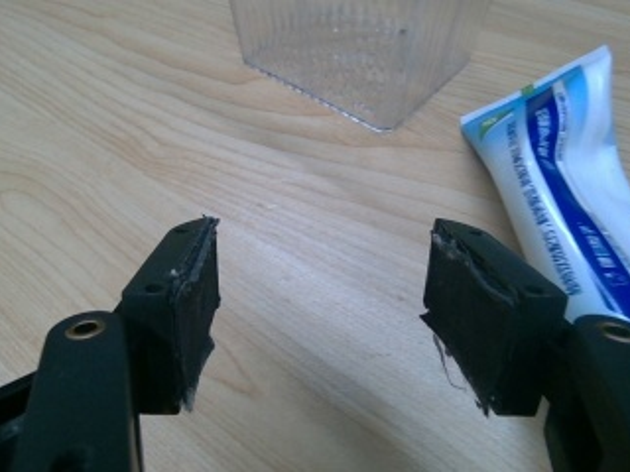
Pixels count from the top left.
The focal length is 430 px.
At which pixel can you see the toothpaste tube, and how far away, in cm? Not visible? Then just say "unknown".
(577, 185), 15.1 cm
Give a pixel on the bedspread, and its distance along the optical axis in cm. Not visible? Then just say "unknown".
unknown
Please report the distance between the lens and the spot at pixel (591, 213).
Approx. 14.0 cm
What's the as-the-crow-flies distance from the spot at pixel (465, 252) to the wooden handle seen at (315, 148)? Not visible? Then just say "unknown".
unknown
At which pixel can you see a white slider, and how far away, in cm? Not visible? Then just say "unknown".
unknown
